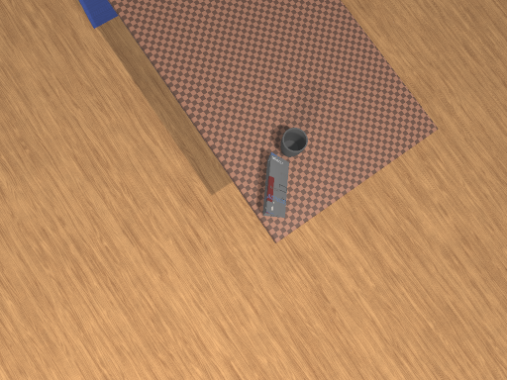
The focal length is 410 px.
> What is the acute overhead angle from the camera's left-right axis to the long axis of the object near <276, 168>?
~85 degrees.
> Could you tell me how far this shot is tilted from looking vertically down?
~11 degrees.
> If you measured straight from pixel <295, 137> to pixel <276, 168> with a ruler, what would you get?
~95 millimetres.
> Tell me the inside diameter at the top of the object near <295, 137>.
~51 millimetres.
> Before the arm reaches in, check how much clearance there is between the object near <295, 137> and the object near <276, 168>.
~10 millimetres.
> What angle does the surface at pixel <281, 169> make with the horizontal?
~53 degrees.
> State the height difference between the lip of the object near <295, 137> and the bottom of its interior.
~65 millimetres.
